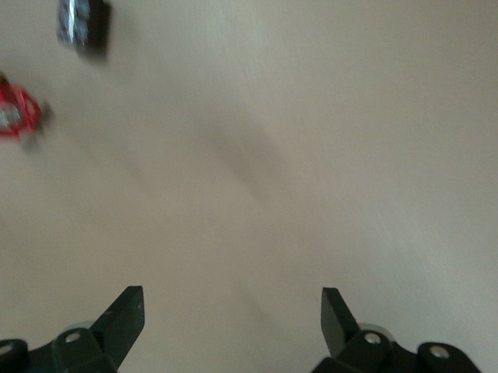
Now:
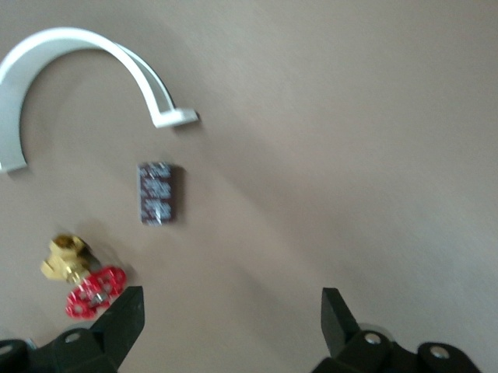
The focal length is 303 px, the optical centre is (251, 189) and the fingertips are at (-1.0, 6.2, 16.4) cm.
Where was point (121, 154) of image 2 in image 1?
out of view
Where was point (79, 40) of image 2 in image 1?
out of view
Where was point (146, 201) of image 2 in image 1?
[61, 8]
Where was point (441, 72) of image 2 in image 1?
out of view
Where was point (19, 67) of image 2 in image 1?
out of view
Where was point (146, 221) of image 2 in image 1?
[60, 34]
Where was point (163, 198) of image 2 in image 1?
[80, 15]
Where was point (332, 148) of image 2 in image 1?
out of view
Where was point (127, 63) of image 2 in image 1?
out of view
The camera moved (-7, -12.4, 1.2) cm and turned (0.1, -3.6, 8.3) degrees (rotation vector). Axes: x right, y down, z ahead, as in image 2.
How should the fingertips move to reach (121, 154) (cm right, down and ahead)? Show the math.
In image 1: out of view, so can't triangulate
Depth by eye ≈ 26.0 cm
Right of the camera = (x - centre x) × depth / focal length = (121 - 251) × 26.0 / 303 = -11.2 cm
Down from the camera = (y - centre y) × depth / focal length = (154 - 189) × 26.0 / 303 = -3.0 cm
From the fingertips = (right, down, depth) - fingertips = (-11.2, -3.0, 26.0) - (-1.0, 6.2, 16.4) = (-10.2, -9.2, 9.6) cm
Between the fingers? no
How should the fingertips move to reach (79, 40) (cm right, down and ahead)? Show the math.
In image 1: out of view, so can't triangulate
Depth by eye ≈ 23.0 cm
Right of the camera ≈ -13.2 cm
Down from the camera ≈ -11.6 cm
From the fingertips = (right, down, depth) - fingertips = (-13.2, -11.6, 23.0) - (-1.0, 6.2, 16.4) = (-12.2, -17.8, 6.6) cm
Between the fingers? no
